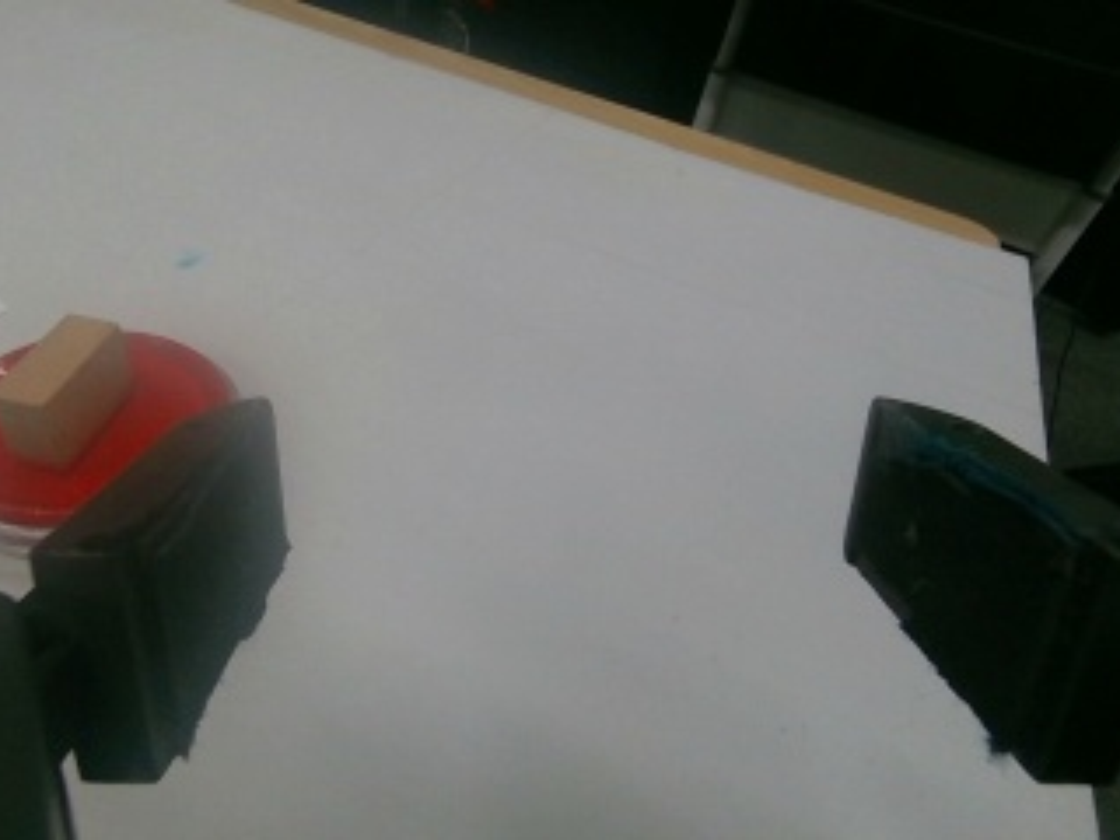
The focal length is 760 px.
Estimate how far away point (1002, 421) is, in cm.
30.5
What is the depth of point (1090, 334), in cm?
186.3
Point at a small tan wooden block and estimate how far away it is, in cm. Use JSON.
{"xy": [57, 397], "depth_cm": 18.4}
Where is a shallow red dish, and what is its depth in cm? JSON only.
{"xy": [26, 495], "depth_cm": 18.8}
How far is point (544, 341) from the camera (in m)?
0.296
